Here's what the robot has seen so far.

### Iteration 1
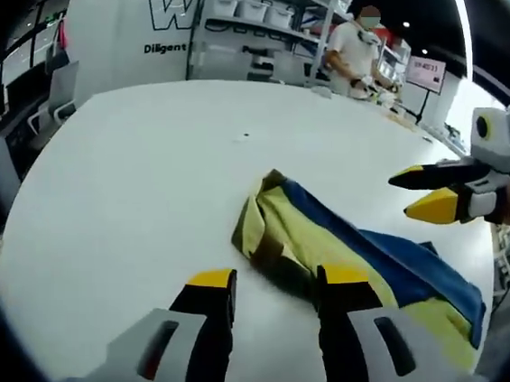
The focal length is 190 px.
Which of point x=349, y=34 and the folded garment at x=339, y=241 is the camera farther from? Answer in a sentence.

It would be point x=349, y=34.

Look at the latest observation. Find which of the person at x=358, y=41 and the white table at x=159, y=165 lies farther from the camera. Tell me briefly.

The person, I'd say.


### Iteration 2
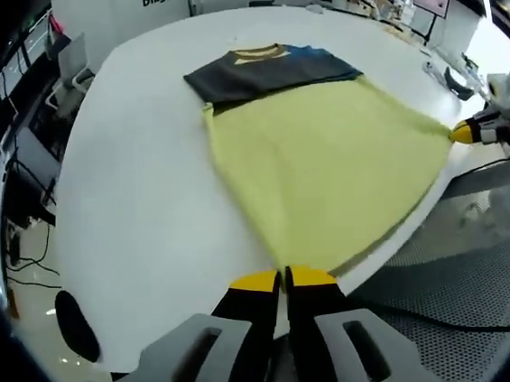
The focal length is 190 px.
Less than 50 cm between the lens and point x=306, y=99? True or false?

true

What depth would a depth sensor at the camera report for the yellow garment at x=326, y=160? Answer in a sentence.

I'd estimate 21.1 cm.

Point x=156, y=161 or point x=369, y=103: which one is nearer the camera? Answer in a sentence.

Point x=156, y=161 is the nearer one.

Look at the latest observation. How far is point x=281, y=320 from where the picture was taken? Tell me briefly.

Estimated at 14.8 cm.

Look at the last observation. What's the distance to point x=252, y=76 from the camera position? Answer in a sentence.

It's 28.9 cm away.

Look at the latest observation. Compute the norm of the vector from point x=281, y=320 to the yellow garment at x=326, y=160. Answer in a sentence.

My estimate is 18.1 cm.

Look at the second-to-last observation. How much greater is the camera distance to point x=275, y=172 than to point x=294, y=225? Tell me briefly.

3.2 cm.

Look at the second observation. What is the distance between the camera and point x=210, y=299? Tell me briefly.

Looks like 15.8 cm.

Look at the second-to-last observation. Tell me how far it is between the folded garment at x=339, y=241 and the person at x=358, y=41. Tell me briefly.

roughly 154.7 cm

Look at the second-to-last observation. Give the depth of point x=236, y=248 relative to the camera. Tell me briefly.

Looks like 16.8 cm.

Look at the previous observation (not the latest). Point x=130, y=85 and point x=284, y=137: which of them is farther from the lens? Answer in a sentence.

Point x=130, y=85 is further away.

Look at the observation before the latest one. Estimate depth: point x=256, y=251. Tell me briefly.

Estimated at 14.8 cm.

